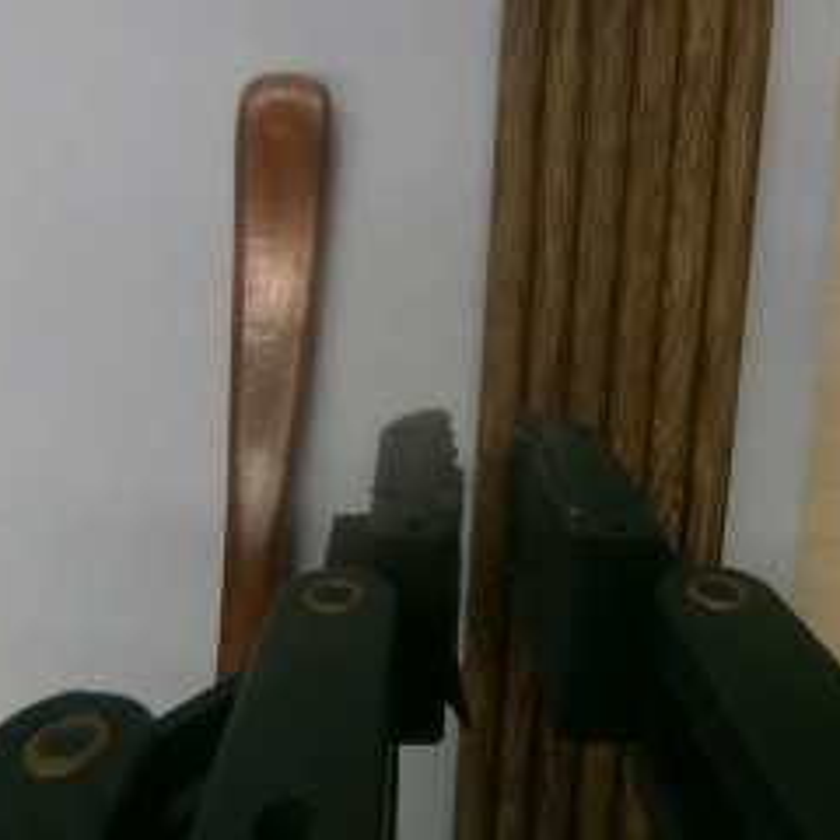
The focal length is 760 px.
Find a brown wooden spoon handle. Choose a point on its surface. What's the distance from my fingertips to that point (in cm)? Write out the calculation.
Where the fingertips would meet: at (476, 466), depth ≈ 11.2 cm
Brown wooden spoon handle: at (285, 99), depth ≈ 12.3 cm
Forward = object depth − fingertip depth = 12.3 − 11.2 = 1.1 cm
Right of the fingertips ≈ -3.0 cm
Down from the fingertips ≈ -5.9 cm
Distance = √(forward² + right² + down²) = √(1.1² + (-3.0)² + (-5.9)²) = 6.7 cm
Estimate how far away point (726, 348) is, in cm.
11.7
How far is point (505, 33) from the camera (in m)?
0.12
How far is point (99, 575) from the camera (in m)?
0.13
